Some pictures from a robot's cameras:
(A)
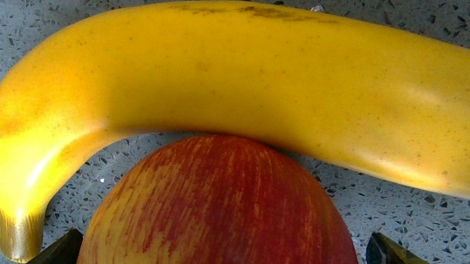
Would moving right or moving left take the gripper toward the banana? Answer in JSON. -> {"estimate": "right"}
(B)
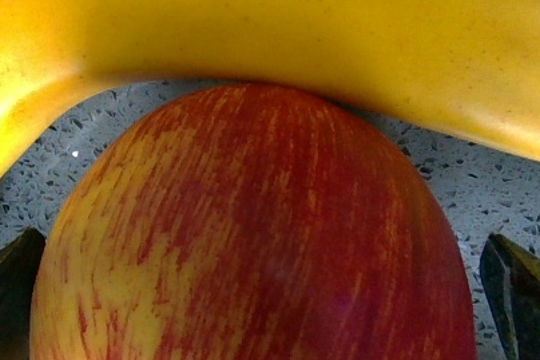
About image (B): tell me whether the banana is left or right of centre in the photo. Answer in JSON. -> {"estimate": "right"}
